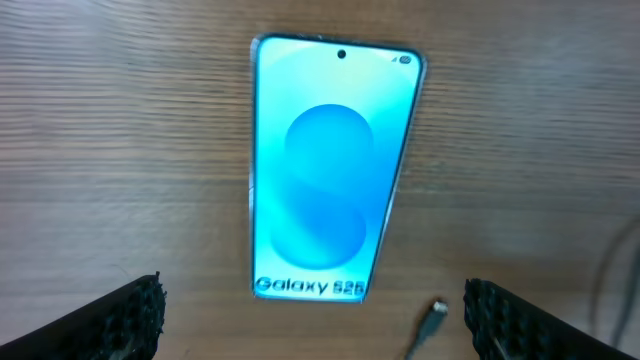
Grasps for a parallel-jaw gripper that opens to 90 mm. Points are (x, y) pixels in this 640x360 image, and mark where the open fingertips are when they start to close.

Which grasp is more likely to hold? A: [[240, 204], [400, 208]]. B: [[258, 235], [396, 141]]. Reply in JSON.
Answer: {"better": "A", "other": "too_narrow"}

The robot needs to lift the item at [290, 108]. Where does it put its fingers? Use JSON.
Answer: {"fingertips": [[235, 184], [405, 197]]}

